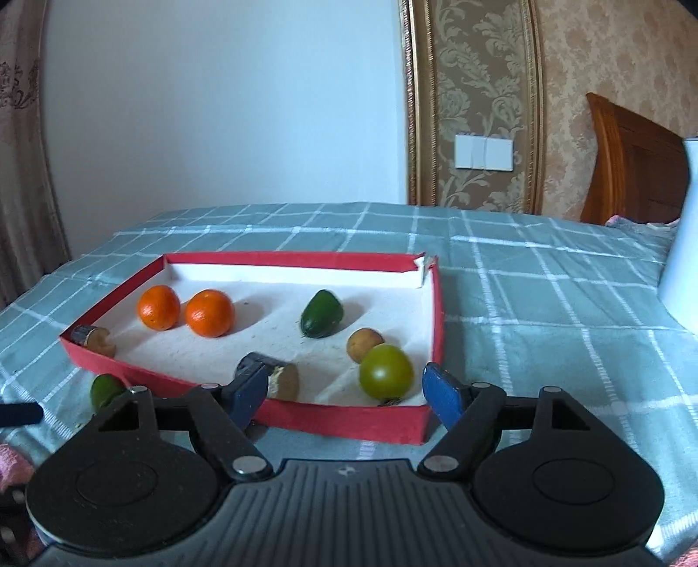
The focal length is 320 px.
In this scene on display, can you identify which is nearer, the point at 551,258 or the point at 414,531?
the point at 414,531

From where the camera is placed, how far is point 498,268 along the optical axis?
356 millimetres

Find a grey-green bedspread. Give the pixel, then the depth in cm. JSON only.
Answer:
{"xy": [545, 279], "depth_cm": 32.5}

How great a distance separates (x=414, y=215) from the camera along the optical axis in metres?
0.542

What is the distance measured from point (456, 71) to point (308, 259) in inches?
26.84

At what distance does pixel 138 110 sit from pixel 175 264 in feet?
2.461

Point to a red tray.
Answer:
(429, 305)

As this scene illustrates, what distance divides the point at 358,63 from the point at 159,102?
0.580 metres

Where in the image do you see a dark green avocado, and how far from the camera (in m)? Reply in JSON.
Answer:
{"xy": [321, 319], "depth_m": 0.249}

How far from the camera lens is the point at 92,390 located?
16.5 cm

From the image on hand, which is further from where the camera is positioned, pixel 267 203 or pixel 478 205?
pixel 267 203

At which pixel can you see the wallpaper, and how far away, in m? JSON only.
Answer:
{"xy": [475, 87], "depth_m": 0.667}

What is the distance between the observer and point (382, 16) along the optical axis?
63.9cm

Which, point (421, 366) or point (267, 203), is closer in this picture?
point (421, 366)

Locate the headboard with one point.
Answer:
(632, 166)

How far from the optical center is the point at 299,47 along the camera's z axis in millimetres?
680

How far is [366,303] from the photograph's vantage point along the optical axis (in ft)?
0.972

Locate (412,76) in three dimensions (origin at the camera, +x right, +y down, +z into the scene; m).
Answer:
(0.156, -0.514, 0.648)

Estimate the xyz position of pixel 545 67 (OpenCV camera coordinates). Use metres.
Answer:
(0.586, -0.657, 0.657)

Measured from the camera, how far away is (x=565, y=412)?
0.235 ft

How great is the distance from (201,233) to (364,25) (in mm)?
684

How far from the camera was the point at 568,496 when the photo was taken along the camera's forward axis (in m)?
0.038

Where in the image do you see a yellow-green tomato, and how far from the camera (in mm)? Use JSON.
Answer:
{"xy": [386, 372], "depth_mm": 181}
